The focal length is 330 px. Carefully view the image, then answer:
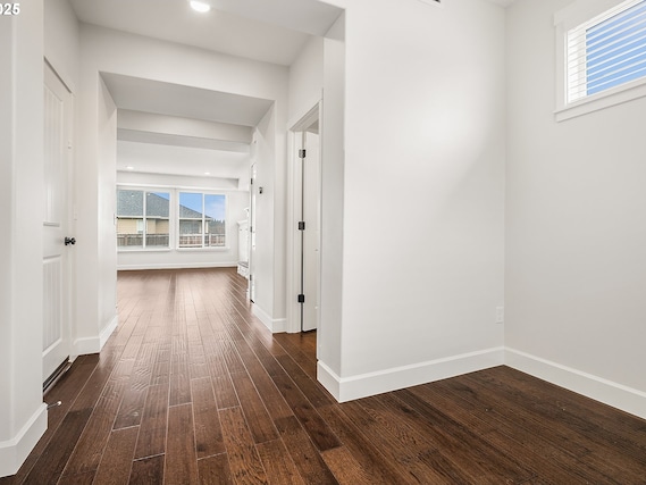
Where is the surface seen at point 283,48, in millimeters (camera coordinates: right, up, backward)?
(-366, 1819, -3069)

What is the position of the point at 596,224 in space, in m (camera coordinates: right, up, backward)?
(1.68, 0.11, -1.95)

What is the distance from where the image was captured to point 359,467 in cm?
139

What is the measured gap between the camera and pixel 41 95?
1635mm

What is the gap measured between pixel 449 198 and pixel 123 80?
117 inches

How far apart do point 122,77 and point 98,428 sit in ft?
9.01

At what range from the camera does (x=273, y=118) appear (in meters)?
3.47

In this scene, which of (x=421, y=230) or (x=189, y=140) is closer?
(x=421, y=230)

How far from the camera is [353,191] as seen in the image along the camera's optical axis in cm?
198

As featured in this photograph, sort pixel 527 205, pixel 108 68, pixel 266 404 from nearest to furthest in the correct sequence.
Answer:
1. pixel 266 404
2. pixel 527 205
3. pixel 108 68

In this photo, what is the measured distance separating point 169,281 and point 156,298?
1.92m

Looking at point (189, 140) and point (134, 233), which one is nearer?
point (189, 140)

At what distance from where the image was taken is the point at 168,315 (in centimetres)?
404

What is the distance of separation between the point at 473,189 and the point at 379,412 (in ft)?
5.49

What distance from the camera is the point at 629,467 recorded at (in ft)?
4.44

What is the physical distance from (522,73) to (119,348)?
3939 millimetres

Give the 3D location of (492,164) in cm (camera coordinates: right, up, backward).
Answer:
(130, 60, -247)

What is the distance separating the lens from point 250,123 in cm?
407

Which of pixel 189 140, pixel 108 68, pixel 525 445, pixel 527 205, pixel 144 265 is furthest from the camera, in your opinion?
pixel 144 265

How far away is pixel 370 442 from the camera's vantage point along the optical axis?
1560 millimetres

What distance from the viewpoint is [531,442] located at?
1537 millimetres

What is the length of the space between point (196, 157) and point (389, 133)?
239 inches

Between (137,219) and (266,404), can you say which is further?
(137,219)
